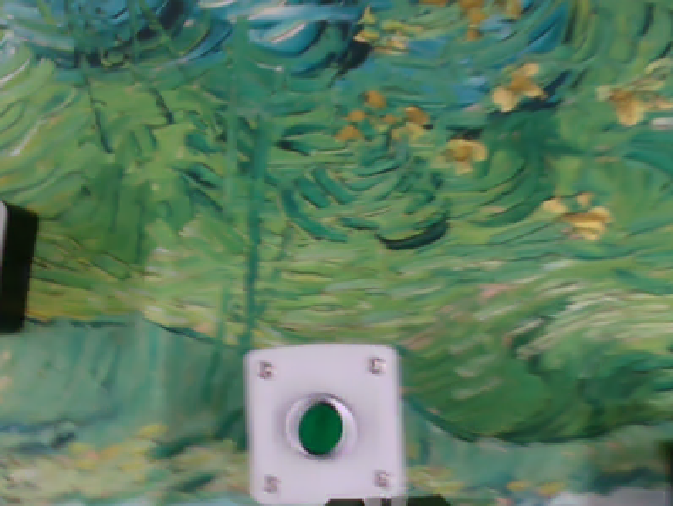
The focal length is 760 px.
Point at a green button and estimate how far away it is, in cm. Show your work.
Position in the image: (320, 423)
Opposite edges: (312, 454), (328, 404)
Size in the image = sqrt((328 - 312)^2 + (454 - 404)^2) = 52 px
Actual size: about 2.4 cm
Distance from the camera = focal length * actual size / size in the image = 760 * 2.4 / 52 = 35.1 cm
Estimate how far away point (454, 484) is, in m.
0.430
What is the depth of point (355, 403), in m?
0.359
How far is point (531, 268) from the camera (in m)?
0.432
